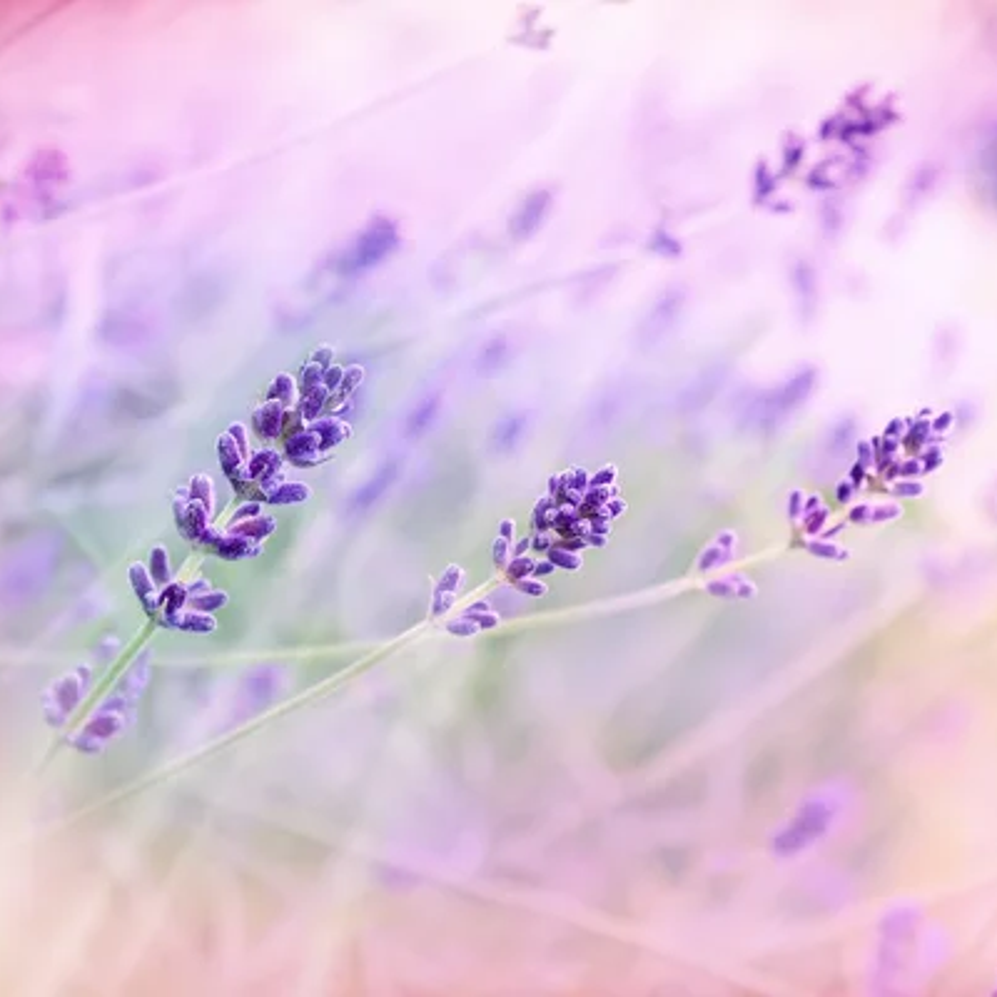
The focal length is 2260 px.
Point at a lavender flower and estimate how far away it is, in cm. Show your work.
Position in the image: (537, 547)
Endpoints: (439, 624), (616, 477)
Span in pixels = √((616 − 439)² + (624 − 477)²) = 230 px
Physical span ≈ 3.1 cm
Depth = focal length × physical span / span in pixels = 2260 × 3.1 / 230 = 30.5 cm
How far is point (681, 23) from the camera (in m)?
0.470
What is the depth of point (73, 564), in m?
0.424
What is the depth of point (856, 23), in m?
0.482
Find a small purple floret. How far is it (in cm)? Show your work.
Position in the image: (105, 711)
Endpoints: (51, 726), (148, 666)
Span in pixels = √((148 − 51)² + (726 − 666)²) = 114 px
Physical span ≈ 1.7 cm
Depth = focal length × physical span / span in pixels = 2260 × 1.7 / 114 = 33.7 cm
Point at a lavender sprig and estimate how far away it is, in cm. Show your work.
Position in the image: (225, 527)
Endpoints: (41, 766), (340, 367)
Span in pixels = √((340 − 41)² + (766 − 367)²) = 499 px
Physical span ≈ 6.4 cm
Depth = focal length × physical span / span in pixels = 2260 × 6.4 / 499 = 29.0 cm
